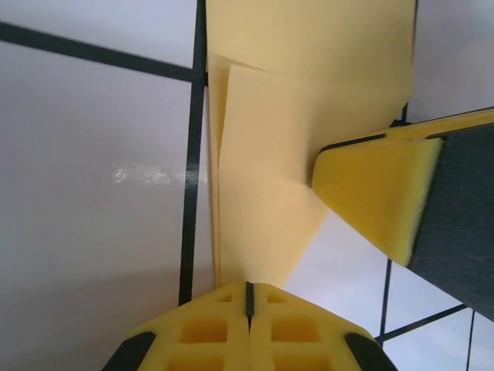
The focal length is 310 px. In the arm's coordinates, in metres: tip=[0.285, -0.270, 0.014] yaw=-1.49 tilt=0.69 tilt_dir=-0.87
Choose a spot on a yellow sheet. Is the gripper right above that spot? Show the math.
Yellow sheet: at (336, 57)
Where the gripper would land: (239, 291)
Offset right in the image ≈ 0.041 m
Offset up in the image ≈ 0.080 m
Image right, in the arm's axes = (cos(yaw), sin(yaw)) = (cos(-1.49), sin(-1.49)) = (0.081, -0.997)
Image up, in the arm's axes = (-sin(yaw), cos(yaw)) = (0.997, 0.081)
Move = offset right × image right + offset up × image up = 0.041 × (0.081, -0.997) + 0.080 × (0.997, 0.081) = (0.083, -0.034) m
New position = tip + move = (0.285, -0.270) + (0.083, -0.034) = (0.368, -0.304) m
Distance to move = √(0.083² + (-0.034)²) = 0.090 m
Lined up (within 0.02 m)? 0.090 ≥ 0.02, so no
